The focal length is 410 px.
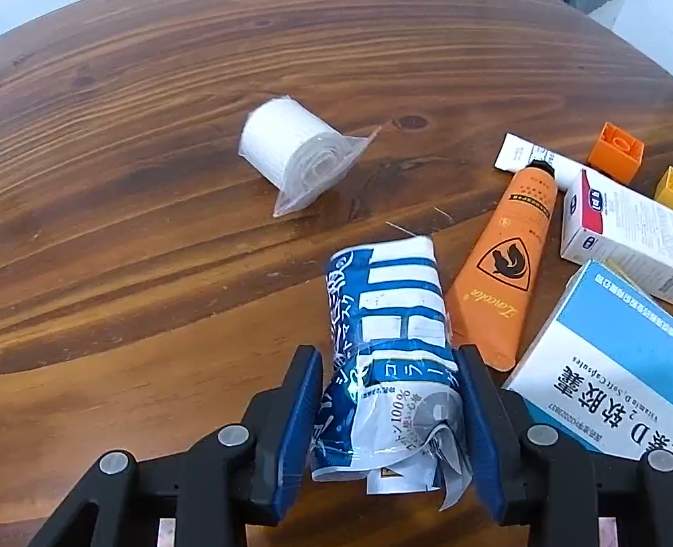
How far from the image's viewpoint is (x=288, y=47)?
29.8 centimetres

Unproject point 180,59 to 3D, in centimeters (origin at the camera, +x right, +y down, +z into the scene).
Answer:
(-13.4, -17.2, 29.0)

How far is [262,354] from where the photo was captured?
15.4 centimetres

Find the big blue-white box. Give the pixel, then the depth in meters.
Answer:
(639, 387), 0.099 meters

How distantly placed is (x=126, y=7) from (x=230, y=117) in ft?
1.137

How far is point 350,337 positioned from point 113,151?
204 millimetres

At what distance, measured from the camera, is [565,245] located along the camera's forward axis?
0.178 metres

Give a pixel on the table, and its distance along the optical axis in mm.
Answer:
[122, 139], 229 mm

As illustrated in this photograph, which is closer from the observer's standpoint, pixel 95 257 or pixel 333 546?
pixel 333 546

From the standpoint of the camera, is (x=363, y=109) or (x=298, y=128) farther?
(x=363, y=109)

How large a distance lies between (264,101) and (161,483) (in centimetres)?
23.6

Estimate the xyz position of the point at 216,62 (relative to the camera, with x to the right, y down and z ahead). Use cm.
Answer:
(-9.8, -16.3, 28.4)

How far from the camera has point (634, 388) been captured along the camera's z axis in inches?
3.89

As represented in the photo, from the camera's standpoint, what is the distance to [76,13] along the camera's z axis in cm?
40.4

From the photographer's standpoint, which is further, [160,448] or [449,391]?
[160,448]

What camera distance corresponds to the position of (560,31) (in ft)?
1.233

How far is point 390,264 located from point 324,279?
58 millimetres

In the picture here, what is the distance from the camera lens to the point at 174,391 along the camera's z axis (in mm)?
144

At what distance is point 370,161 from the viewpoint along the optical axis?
0.217 meters

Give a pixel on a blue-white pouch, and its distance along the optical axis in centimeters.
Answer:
[390, 340], 10.5 centimeters
